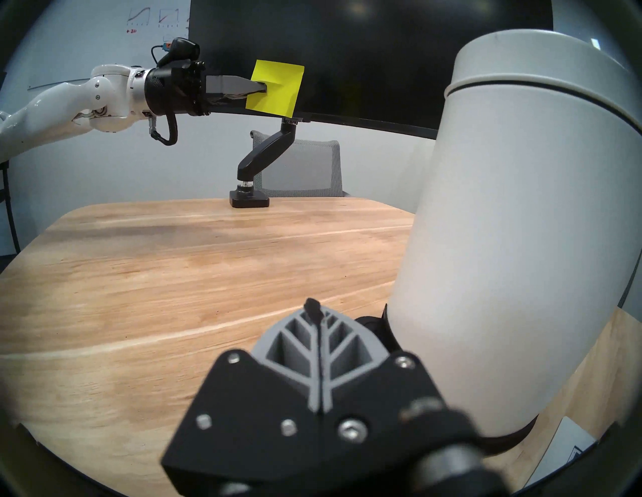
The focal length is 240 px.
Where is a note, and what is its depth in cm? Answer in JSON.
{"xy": [282, 78], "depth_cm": 33.0}
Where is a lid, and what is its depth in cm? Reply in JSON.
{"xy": [529, 55], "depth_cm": 8.5}
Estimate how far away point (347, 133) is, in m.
2.05
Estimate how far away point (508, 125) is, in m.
0.10
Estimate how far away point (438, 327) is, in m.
0.15
